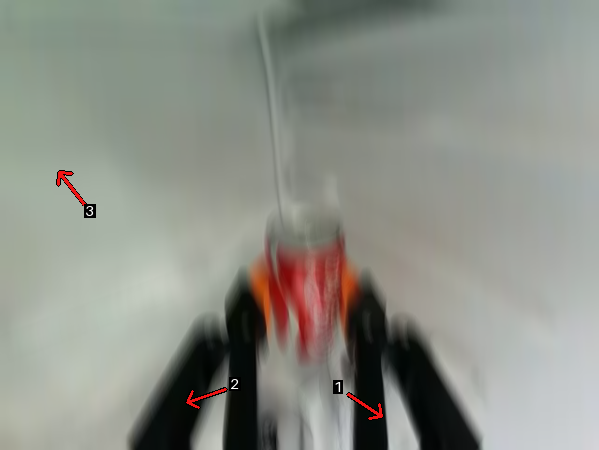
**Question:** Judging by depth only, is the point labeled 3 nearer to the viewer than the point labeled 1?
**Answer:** No.

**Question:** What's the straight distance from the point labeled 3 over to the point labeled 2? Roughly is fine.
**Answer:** The distance is about 304 millimetres.

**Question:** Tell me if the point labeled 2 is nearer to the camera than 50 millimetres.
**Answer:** No.

